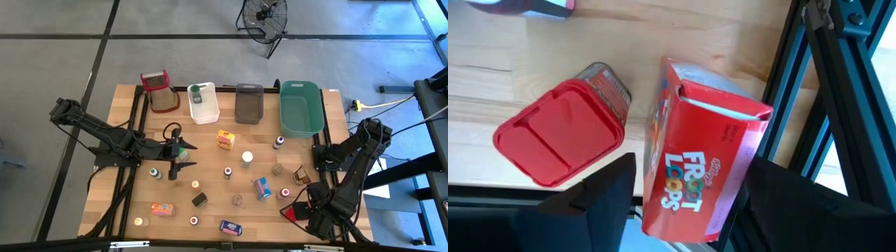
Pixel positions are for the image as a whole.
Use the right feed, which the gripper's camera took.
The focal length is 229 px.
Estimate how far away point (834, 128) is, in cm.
12.9
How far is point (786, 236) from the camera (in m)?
0.074
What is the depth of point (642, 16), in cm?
17.6
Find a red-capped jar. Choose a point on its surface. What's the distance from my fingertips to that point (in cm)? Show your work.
Where the fingertips would meet: at (692, 164), depth ≈ 10.9 cm
Red-capped jar: at (560, 133), depth ≈ 12.2 cm
Ahead = object depth - fingertip depth = 12.2 - 10.9 = 1.3 cm
Right of the fingertips ≈ -7.0 cm
Down from the fingertips ≈ -1.4 cm
Straight-line distance = √(ahead² + right² + down²) = √(1.3² + (-7.0)² + (-1.4)²) = 7.3 cm
